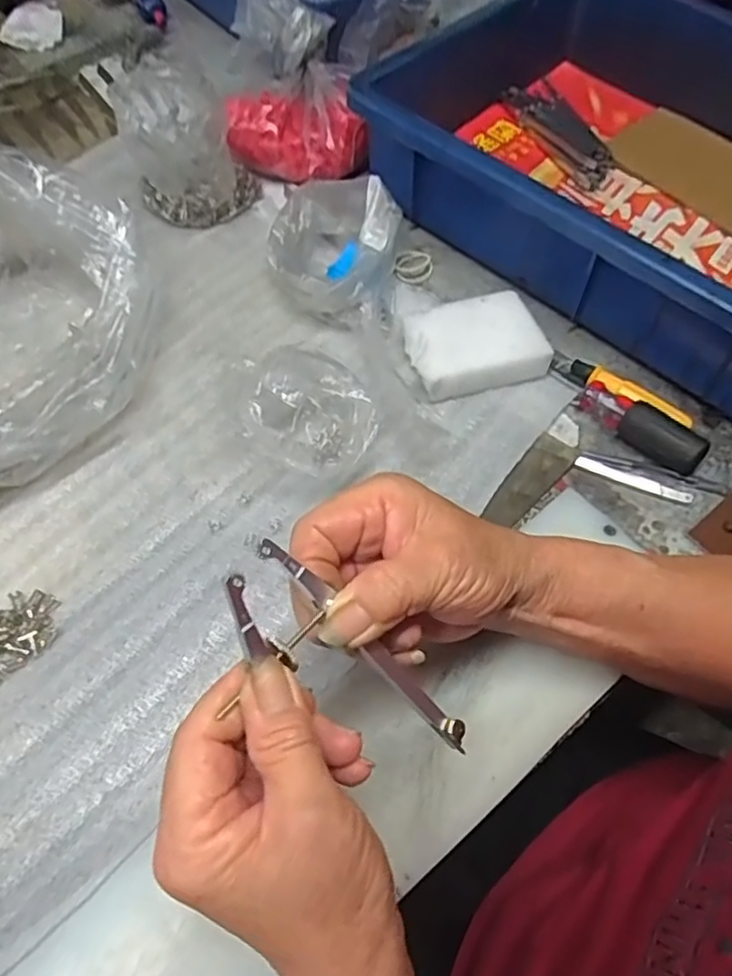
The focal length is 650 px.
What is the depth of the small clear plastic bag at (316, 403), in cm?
38.6
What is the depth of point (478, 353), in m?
0.40
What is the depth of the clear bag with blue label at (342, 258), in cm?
43.5
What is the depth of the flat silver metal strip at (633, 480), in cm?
38.6
